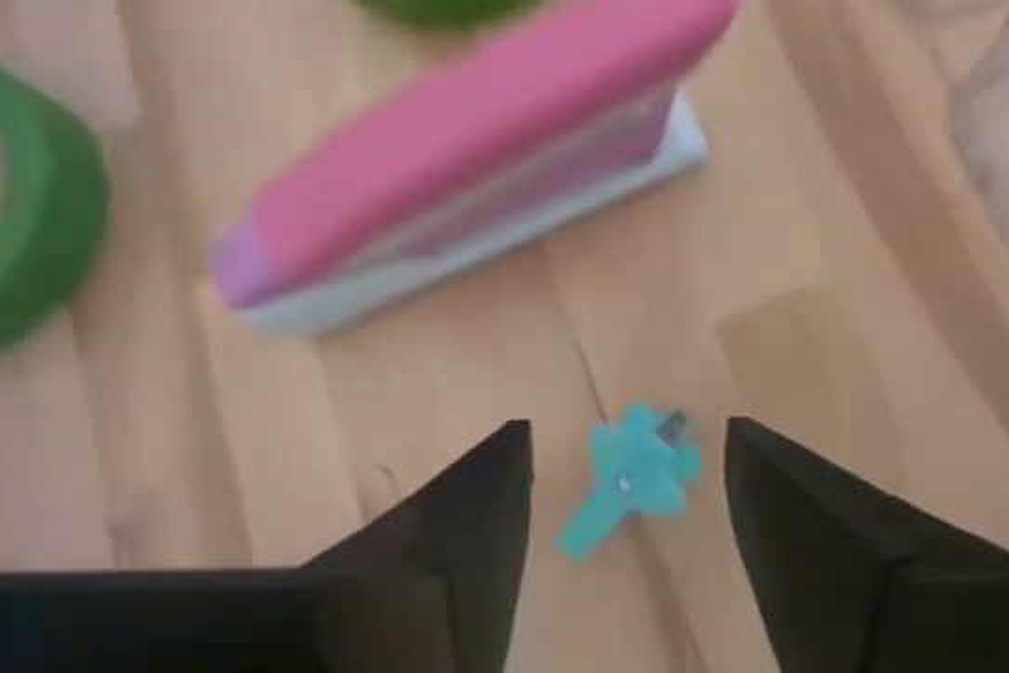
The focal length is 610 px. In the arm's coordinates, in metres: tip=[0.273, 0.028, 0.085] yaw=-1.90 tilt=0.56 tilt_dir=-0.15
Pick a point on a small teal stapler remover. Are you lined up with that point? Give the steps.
Small teal stapler remover: at (626, 479)
Spot straight below the gripper: (640, 451)
Error right in the picture ≈ -0.004 m
Error up in the picture ≈ -0.009 m
Picture right, in the arm's axes = (cos(yaw), sin(yaw)) = (cos(-1.90), sin(-1.90)) = (-0.323, -0.946)
Picture up, in the arm's axes = (-sin(yaw), cos(yaw)) = (0.946, -0.323)
Move = error right × picture right + error up × picture up = -0.004 × (-0.323, -0.946) + (-0.009) × (0.946, -0.323) = (-0.007, 0.007) m
New position = tip + move = (0.273, 0.028) + (-0.007, 0.007) = (0.266, 0.035) m
Distance to move = √((-0.007)² + 0.007²) = 0.010 m
Lined up (within 0.02 m)? 0.010 < 0.02, so yes
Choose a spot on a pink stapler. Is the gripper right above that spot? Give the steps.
Pink stapler: at (466, 154)
Spot straight below the gripper: (640, 451)
Error right in the picture ≈ -0.045 m
Error up in the picture ≈ 0.078 m
Picture right, in the arm's axes = (cos(yaw), sin(yaw)) = (cos(-1.90), sin(-1.90)) = (-0.323, -0.946)
Picture up, in the arm's axes = (-sin(yaw), cos(yaw)) = (0.946, -0.323)
Move = error right × picture right + error up × picture up = -0.045 × (-0.323, -0.946) + 0.078 × (0.946, -0.323) = (0.088, 0.017) m
New position = tip + move = (0.273, 0.028) + (0.088, 0.017) = (0.361, 0.045) m
Distance to move = √(0.088² + 0.017²) = 0.090 m
Lined up (within 0.02 m)? 0.090 ≥ 0.02, so no
